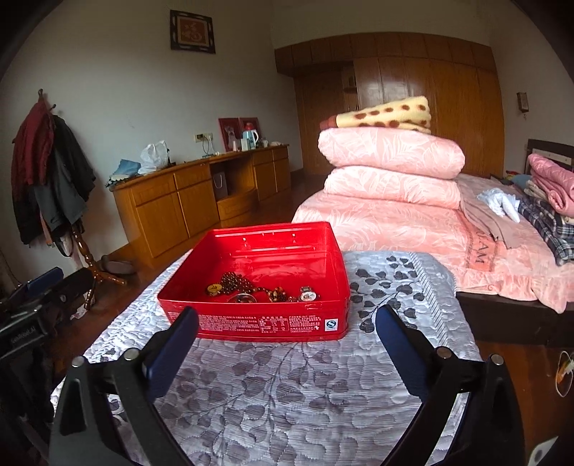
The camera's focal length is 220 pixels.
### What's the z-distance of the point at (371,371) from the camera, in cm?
20.3 centimetres.

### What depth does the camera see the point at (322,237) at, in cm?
43.7 centimetres.

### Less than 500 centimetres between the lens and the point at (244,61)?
Yes.

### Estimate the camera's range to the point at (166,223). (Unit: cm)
152.5 centimetres.

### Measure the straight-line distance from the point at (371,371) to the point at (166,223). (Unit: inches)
67.0 inches.

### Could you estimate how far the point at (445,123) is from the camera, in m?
2.187 metres.

